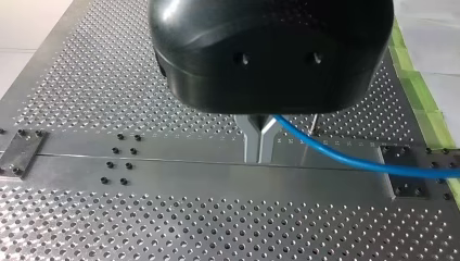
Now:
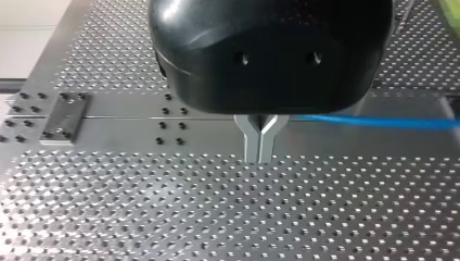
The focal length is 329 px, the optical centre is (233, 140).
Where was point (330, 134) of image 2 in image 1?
[268, 179]
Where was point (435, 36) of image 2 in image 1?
[381, 86]
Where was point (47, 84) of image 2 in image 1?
[8, 119]
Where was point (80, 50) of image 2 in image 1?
[46, 86]
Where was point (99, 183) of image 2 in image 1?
[41, 220]
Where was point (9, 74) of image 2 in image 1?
out of view
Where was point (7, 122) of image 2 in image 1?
out of view
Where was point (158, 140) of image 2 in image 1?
[104, 180]
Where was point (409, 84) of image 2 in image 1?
[349, 133]
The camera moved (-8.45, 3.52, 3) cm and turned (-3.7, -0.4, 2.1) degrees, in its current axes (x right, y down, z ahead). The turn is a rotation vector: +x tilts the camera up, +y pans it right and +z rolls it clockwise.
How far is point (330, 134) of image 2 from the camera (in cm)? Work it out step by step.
In image 1: (268, 179)
Lens distortion: small
With the camera's turn undone = (268, 179) rotated by (3.7, 0.4, -2.1) degrees = (271, 156)
Disparity in x = 271 - 330 = -59 px
Pixels from centre = 271 - 233 = 38 px
Depth = (focal length × move right - pixels from centre × move ahead) / disparity = (329 × (-8.45) - 38 × 3) / (-59) = (-2780.05 - 114) / (-59) = -2894.05 / (-59) = 49.1 cm
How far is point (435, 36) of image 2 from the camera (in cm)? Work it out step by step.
In image 1: (381, 86)
Lens distortion: small
With the camera's turn undone = (381, 86) rotated by (3.7, 0.4, -2.1) degrees = (383, 58)
Disparity in x = 383 - 435 = -52 px
Pixels from centre = 383 - 233 = 150 px
Depth = (focal length × move right - pixels from centre × move ahead) / disparity = (329 × (-8.45) - 150 × 3) / (-52) = (-2780.05 - 450) / (-52) = -3230.05 / (-52) = 62.1 cm
